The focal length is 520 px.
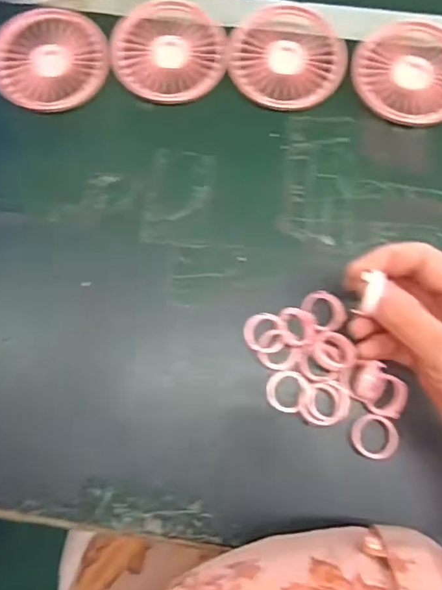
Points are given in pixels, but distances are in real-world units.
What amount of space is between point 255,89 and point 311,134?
58 mm

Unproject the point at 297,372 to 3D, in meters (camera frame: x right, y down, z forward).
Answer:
(0.053, 0.052, 0.358)

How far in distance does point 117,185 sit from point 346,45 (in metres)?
0.215

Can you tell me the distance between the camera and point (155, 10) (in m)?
0.413

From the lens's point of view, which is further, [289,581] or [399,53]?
[399,53]

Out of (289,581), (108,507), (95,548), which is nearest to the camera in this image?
(289,581)

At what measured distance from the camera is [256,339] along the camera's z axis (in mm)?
365

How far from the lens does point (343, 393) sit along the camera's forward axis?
1.169ft

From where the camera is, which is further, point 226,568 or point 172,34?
point 172,34

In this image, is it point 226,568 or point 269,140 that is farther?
point 269,140

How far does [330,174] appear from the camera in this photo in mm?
393

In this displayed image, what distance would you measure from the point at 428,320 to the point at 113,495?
0.232m

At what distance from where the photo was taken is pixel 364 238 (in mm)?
383

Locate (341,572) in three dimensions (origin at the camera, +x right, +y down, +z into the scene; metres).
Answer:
(0.056, 0.128, 0.249)

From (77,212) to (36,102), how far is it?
100 mm

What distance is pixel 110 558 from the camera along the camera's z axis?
1.426 feet

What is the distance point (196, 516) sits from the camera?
35.1 cm

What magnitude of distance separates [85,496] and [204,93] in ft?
1.016

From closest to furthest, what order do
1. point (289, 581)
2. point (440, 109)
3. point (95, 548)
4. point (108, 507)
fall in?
point (289, 581)
point (108, 507)
point (440, 109)
point (95, 548)

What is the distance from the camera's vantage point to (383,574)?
9.67 inches

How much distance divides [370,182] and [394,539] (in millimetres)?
243

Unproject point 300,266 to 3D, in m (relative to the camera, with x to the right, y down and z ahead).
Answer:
(0.063, -0.023, 0.411)

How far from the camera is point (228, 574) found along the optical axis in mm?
260
